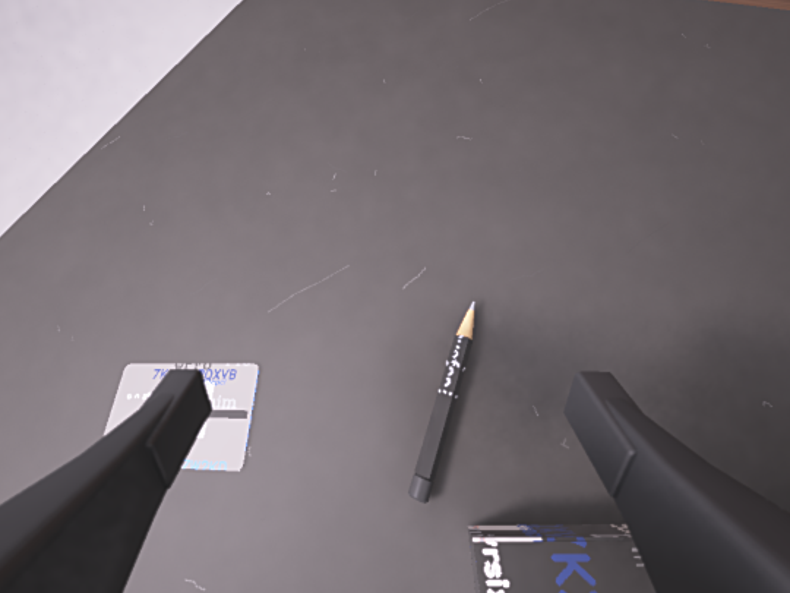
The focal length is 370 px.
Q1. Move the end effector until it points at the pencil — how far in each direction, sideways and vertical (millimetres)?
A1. 28 mm right, then 57 mm down

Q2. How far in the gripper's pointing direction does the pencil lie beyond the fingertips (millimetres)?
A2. about 46 mm

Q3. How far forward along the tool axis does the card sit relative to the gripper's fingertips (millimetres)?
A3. about 55 mm

